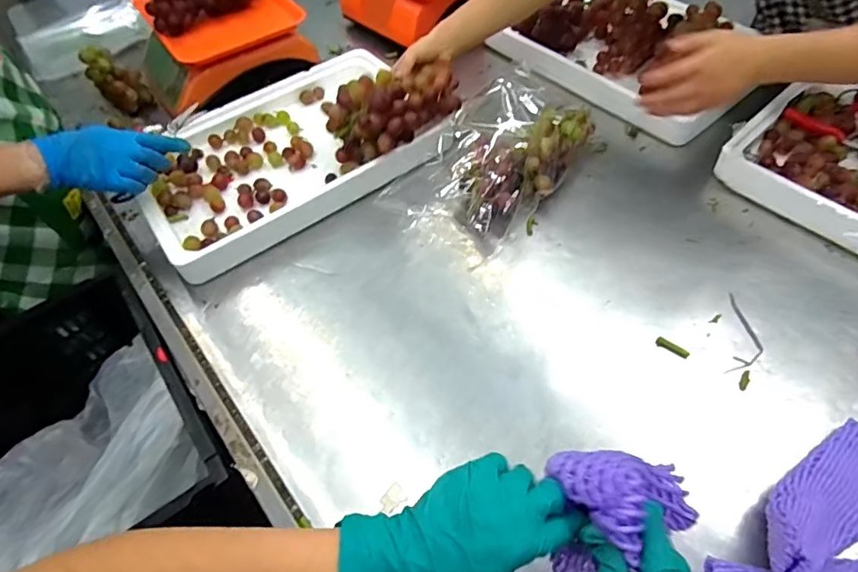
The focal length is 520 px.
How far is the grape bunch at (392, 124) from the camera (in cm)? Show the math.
Opposite edges: (328, 132), (452, 74)
True span ≈ 20.7 cm
Span in the image = sqrt((452 - 328)^2 + (132 - 74)^2) = 137 px
Distance from the camera = focal length * true span / span in the image = 520 * 20.7 / 137 = 78.6 cm
